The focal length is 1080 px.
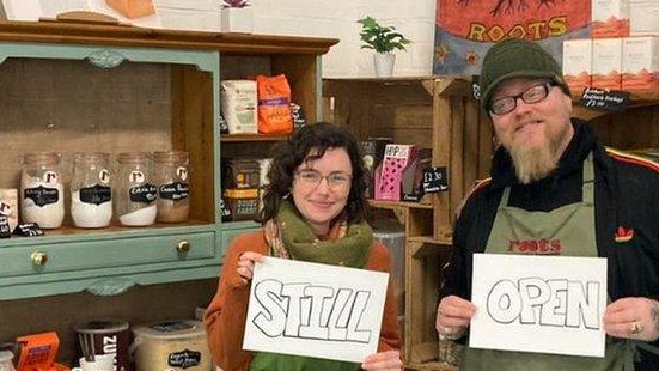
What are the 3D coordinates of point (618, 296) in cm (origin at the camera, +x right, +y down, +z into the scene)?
(63, 24, 233)

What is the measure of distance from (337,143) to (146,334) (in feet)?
3.74

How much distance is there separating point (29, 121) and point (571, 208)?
1748mm

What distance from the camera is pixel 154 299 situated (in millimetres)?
3631

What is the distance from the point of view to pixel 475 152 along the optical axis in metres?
3.26

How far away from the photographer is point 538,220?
242 centimetres

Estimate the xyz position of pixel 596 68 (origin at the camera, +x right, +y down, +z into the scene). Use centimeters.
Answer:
(76, -33, 305)

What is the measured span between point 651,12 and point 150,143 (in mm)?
1641

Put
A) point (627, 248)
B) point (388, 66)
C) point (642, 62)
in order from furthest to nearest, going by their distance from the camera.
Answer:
point (388, 66), point (642, 62), point (627, 248)

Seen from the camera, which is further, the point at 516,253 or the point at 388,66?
the point at 388,66

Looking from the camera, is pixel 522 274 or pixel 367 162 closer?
pixel 522 274

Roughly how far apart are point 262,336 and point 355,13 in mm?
1957

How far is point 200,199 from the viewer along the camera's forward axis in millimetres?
3471

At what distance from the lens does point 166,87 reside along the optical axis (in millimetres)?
3626

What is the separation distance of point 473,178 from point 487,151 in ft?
0.37

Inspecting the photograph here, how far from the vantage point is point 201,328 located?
11.3ft

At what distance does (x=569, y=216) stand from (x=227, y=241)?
4.41 ft

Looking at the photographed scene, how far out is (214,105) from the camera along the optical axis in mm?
3388

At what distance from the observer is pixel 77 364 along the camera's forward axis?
11.0ft

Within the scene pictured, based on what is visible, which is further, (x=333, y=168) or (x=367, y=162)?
(x=367, y=162)

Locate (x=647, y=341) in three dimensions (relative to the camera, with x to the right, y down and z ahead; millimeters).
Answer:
(688, 337, 2293)

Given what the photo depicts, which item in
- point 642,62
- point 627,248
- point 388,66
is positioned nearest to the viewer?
point 627,248

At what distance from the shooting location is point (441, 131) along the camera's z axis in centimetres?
314
